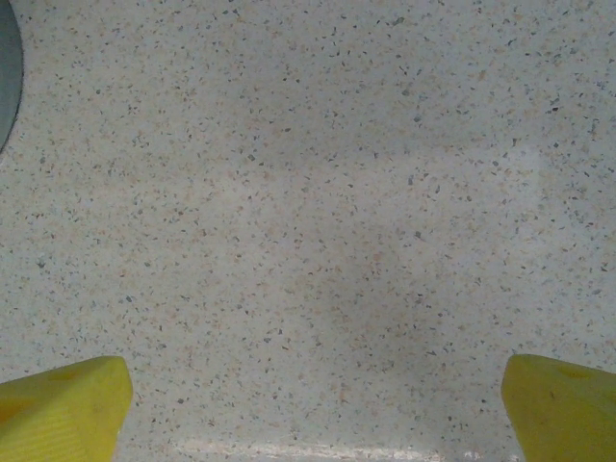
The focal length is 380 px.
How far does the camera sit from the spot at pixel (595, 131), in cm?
Around 20.4 centimetres.
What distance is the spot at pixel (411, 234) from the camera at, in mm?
Roughly 219 millimetres from the viewpoint.
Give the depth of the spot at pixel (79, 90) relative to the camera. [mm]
The depth is 259 millimetres.
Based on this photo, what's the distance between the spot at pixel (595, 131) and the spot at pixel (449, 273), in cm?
About 11.1 centimetres apart.
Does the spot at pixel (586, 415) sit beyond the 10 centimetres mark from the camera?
no
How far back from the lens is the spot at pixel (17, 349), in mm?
Looks like 260 millimetres.
